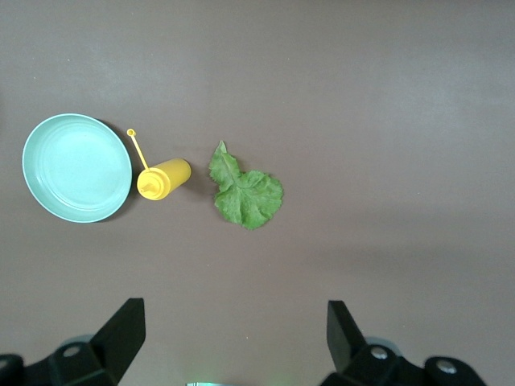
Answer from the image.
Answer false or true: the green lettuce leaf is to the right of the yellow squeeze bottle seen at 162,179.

true

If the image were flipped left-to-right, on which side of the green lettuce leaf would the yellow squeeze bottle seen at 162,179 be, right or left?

right

